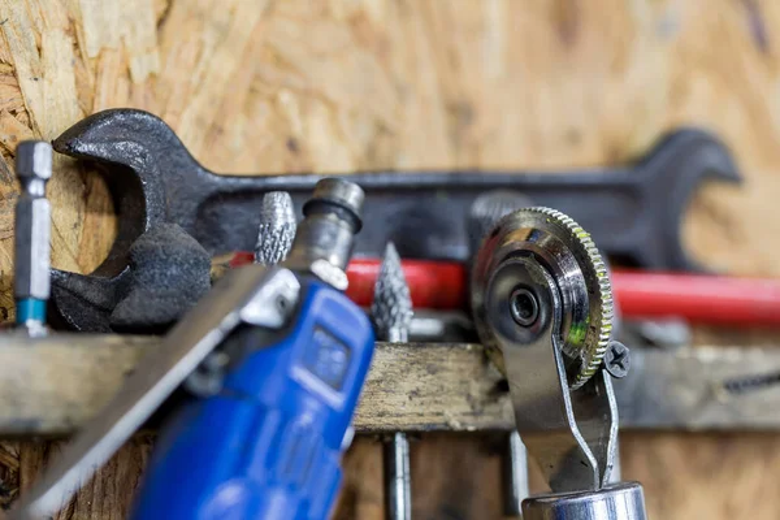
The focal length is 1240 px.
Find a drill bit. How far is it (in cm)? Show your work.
Location: (33, 234)
Opposite edges: (31, 332), (34, 141)
Size in pixels = √((34 - 31)² + (332 - 141)²) = 191 px
Real size ≈ 3.2 cm
Depth = focal length × real size / size in pixels = 1240 × 3.2 / 191 = 20.8 cm
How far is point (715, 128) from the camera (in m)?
0.328
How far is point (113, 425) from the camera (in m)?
0.189
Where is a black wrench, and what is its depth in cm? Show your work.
Location: (390, 203)
Opposite edges: (63, 151), (739, 177)
Size in pixels = √((739 - 63)² + (177 - 151)²) = 676 px
Real size ≈ 14.9 cm
Depth = focal length × real size / size in pixels = 1240 × 14.9 / 676 = 27.3 cm
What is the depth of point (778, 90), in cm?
33.8
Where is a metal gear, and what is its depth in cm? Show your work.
Location: (567, 276)
Opposite edges: (501, 220), (601, 363)
Size in pixels = √((601 - 501)² + (363 - 220)²) = 174 px
Real size ≈ 3.1 cm
Depth = focal length × real size / size in pixels = 1240 × 3.1 / 174 = 22.1 cm
